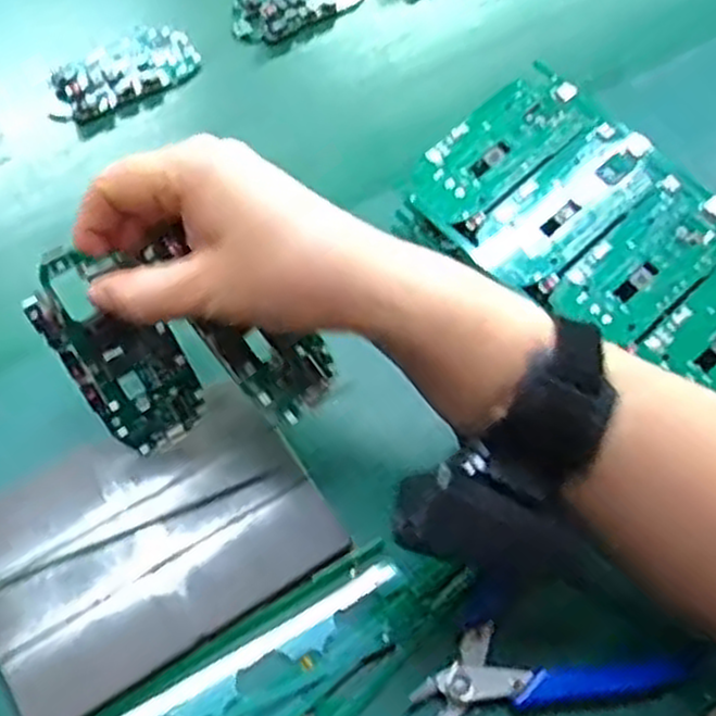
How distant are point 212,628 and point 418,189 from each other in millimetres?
234

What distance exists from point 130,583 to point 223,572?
39 millimetres

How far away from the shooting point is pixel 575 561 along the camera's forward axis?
33.8cm

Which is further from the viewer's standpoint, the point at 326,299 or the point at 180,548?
the point at 180,548

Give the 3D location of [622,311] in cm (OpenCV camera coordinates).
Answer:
(12.5, -2.2, 41.3)

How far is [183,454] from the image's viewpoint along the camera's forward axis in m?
0.390

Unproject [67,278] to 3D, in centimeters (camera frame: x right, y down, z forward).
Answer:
(-11.8, -3.2, 34.2)

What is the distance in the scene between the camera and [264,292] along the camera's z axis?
1.020ft

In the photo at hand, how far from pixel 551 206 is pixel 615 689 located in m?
0.226

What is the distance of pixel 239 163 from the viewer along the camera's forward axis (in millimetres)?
319

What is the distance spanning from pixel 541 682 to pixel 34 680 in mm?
207

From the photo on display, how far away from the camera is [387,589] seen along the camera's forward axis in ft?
1.243

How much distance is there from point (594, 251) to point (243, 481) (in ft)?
0.670

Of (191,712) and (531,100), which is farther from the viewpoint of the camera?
(531,100)

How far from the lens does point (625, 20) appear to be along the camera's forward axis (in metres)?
0.784

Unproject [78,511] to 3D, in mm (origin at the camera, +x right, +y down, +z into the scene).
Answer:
(-121, 66, 367)

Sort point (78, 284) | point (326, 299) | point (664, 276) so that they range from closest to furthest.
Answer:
point (326, 299), point (78, 284), point (664, 276)

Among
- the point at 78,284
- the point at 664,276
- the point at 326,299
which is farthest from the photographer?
the point at 664,276

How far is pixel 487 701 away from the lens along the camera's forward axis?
0.355m

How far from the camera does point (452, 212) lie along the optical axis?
1.425 feet

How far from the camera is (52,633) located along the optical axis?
34.5 cm

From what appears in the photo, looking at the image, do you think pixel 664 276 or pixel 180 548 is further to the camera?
pixel 664 276

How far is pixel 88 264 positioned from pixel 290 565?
0.505ft
